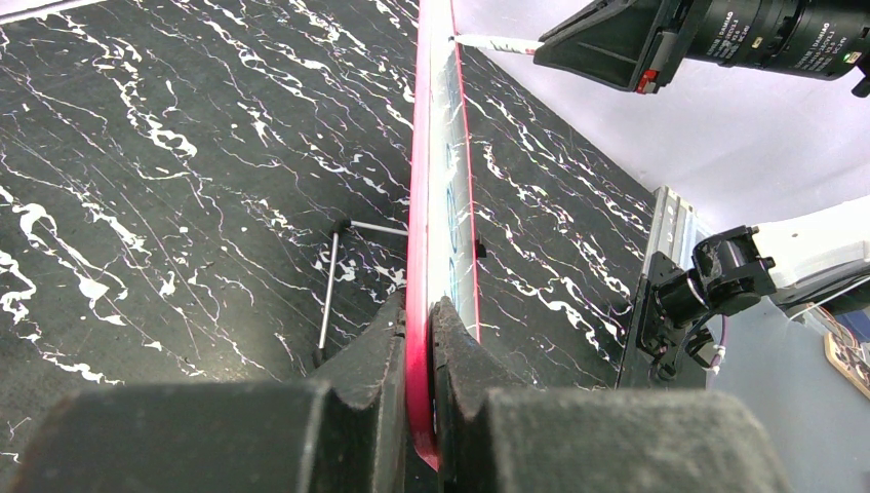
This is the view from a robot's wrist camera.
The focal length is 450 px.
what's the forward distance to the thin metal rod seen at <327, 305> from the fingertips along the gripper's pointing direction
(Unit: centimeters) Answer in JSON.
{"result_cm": 13.4}

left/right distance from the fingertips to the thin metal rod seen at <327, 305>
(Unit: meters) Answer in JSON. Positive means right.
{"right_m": -0.086}

